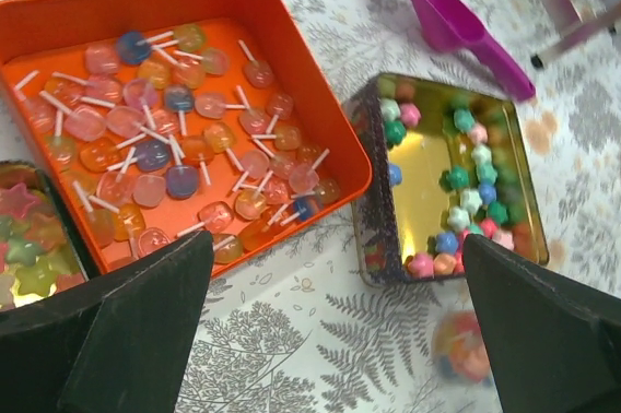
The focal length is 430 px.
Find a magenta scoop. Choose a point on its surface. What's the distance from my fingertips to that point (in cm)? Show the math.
Where the fingertips would meet: at (337, 242), depth ≈ 14.9 cm
Magenta scoop: at (453, 27), depth ≈ 46.3 cm
Ahead = object depth − fingertip depth = 46.3 − 14.9 = 31.4 cm
Right of the fingertips ≈ 12.3 cm
Down from the fingertips ≈ -19.5 cm
Total distance = √(ahead² + right² + down²) = √(31.4² + 12.3² + (-19.5)²) = 39.0 cm
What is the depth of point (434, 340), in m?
0.367
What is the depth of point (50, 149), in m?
0.260
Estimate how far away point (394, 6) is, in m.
0.465
